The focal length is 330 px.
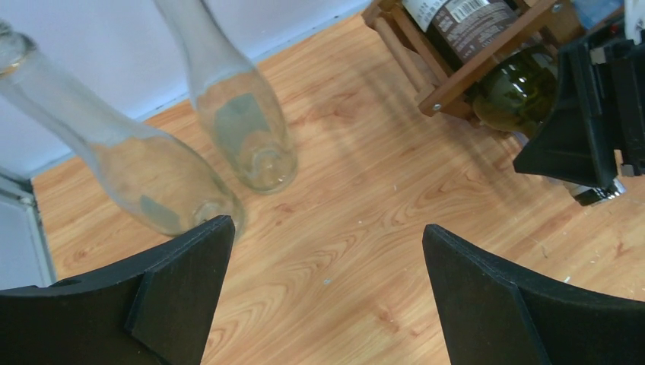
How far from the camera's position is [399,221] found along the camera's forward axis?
40.8 centimetres

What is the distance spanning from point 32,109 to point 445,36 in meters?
0.30

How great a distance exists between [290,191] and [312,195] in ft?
0.10

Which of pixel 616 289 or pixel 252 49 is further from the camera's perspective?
pixel 252 49

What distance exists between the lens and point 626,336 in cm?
4.8

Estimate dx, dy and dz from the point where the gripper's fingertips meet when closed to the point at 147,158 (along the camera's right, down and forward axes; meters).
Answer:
(-0.136, -0.039, 0.097)

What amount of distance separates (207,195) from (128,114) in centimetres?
29.6

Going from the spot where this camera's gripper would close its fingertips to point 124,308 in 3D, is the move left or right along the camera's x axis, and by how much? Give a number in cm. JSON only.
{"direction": "left", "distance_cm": 4.5}

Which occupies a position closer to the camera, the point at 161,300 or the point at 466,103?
the point at 161,300

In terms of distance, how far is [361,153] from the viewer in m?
0.45

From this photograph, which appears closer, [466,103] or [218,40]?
[218,40]

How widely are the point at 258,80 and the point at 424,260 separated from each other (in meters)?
0.27

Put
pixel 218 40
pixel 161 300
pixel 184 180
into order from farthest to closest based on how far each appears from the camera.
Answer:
1. pixel 184 180
2. pixel 218 40
3. pixel 161 300

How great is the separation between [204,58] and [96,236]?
322 mm

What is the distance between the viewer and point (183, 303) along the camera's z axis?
0.10 meters

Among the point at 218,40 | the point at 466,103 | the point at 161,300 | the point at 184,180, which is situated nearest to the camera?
the point at 161,300

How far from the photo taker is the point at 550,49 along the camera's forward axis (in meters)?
0.27

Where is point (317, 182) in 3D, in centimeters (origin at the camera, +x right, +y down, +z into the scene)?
(-1.4, -0.5, 43.7)

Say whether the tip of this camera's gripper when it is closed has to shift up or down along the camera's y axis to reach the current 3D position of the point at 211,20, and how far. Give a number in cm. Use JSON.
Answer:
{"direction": "up", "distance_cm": 13.6}

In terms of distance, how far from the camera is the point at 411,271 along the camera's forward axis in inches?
15.13

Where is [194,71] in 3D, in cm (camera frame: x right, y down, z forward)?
(-10.5, -8.9, 25.6)

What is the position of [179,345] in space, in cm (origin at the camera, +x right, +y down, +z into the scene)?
(-4.6, 4.9, 10.1)

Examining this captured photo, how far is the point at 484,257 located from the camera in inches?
3.93

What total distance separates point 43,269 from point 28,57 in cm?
39.1

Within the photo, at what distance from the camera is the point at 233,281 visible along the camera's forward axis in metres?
0.39

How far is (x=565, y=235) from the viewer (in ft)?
1.27

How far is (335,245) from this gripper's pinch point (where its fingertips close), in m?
0.26
